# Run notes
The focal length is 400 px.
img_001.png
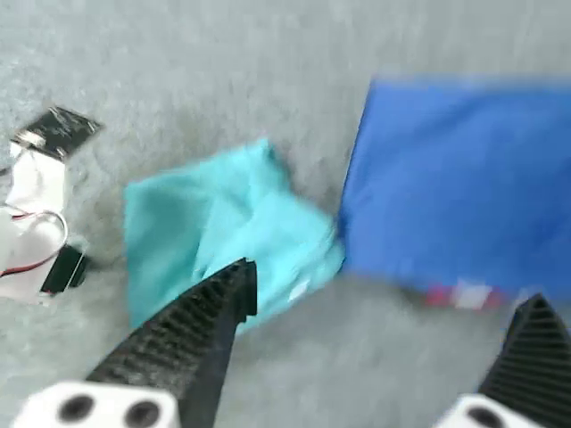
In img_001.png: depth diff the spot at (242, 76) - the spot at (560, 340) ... 9.8 in
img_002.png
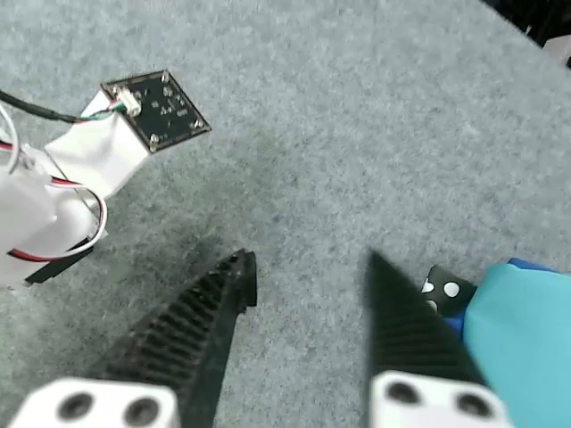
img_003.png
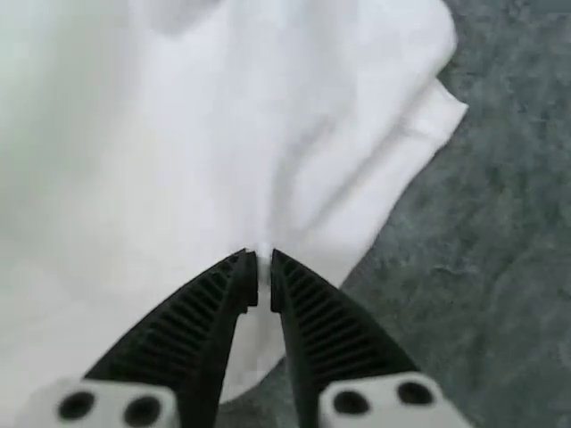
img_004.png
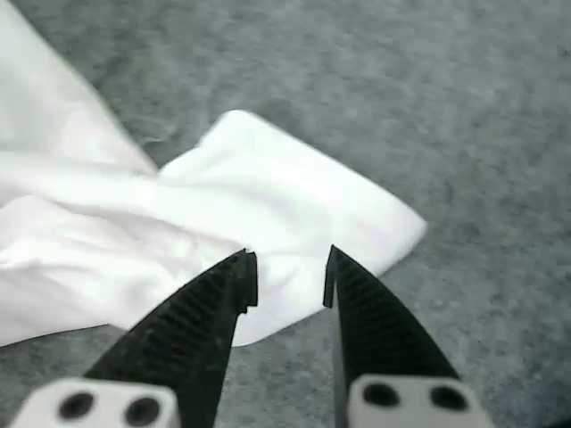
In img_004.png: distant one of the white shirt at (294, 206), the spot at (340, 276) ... the white shirt at (294, 206)
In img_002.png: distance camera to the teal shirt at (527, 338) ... 9.2 in
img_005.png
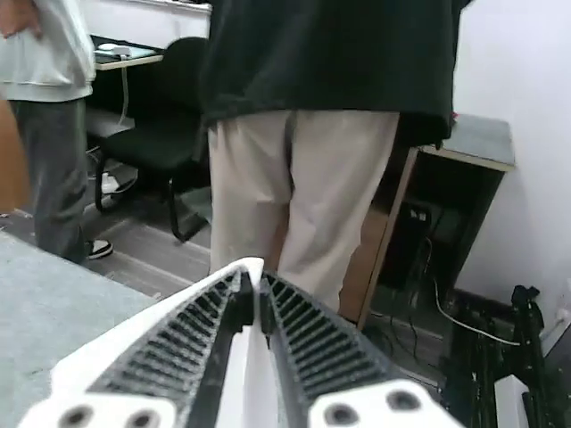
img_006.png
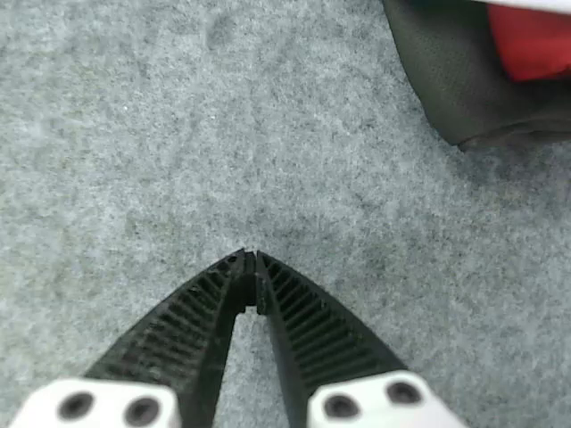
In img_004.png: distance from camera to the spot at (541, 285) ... 7.4 in
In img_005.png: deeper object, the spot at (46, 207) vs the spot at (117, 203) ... the spot at (117, 203)
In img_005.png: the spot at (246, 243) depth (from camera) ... 29.5 in
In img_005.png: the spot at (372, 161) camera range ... 23.9 in
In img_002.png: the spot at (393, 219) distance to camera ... 12.1 in
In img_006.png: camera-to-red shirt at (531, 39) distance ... 4.3 in
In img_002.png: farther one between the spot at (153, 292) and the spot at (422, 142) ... the spot at (422, 142)
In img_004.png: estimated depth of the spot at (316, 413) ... 8.2 in
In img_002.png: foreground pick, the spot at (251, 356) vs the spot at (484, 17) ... the spot at (251, 356)
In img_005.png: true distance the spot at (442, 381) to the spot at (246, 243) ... 32.8 in
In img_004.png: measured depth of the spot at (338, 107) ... 6.6 in
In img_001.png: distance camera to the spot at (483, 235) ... 10.3 in
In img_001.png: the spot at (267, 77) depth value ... 13.5 in
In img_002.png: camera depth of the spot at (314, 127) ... 12.2 in
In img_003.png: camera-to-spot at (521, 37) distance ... 5.7 in
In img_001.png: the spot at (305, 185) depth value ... 12.8 in
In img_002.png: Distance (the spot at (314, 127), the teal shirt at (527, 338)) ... 7.7 in
